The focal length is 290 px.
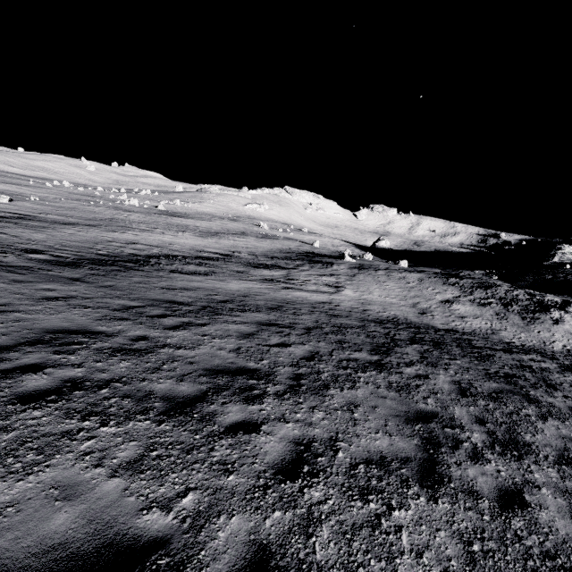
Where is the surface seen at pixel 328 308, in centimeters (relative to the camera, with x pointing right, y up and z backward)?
(225, -121, -1517)

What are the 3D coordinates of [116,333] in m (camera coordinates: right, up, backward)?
(-4.36, -1.23, -7.36)

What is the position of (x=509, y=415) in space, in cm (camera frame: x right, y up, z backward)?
(537, -310, -686)

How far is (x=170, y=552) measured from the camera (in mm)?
2729

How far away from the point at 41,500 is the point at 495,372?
11.8 meters

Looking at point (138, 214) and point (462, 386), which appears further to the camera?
point (138, 214)

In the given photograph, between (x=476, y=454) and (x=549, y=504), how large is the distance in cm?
104

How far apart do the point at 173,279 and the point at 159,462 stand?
12.3m

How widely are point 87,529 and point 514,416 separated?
8.43 meters

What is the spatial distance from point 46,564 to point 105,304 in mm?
8169

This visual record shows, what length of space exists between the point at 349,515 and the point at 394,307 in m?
16.3

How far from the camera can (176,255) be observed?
22469 millimetres

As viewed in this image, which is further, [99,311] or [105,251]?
[105,251]

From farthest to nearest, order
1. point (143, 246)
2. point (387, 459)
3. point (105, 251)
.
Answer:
point (143, 246) > point (105, 251) > point (387, 459)

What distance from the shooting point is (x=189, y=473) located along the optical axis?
3.64m

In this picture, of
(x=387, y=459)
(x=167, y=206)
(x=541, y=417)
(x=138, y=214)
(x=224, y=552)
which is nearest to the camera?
(x=224, y=552)

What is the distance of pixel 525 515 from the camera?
13.1 ft

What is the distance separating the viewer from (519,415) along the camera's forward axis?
6945 mm

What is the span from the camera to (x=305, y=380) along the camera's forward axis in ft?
22.2

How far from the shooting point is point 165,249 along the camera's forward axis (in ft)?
78.1

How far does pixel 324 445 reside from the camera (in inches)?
183

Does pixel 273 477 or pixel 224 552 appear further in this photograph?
pixel 273 477

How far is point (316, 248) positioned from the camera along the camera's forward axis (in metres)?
49.2
